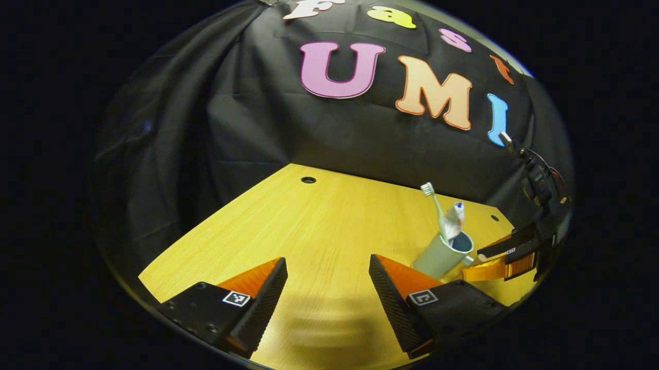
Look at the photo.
Where along the depth axis is the surface at (267, 308), counting from the camera? I need it in mm. Leave out the unit.
=> 76
Looking at this photo, what's the depth of the surface at (194, 133)? I need it in mm. Leave out the unit.
=> 466
how far apart the surface at (327, 114) and the surface at (446, 244)
I need it in mm. Leave out the unit.
=> 575
Which is more close to camera, the surface at (446, 244) or the surface at (238, 80)?
=> surface at (446, 244)
Guess how far the surface at (334, 71) is from the lens. I need it in mm. Leave out the unit.
=> 448
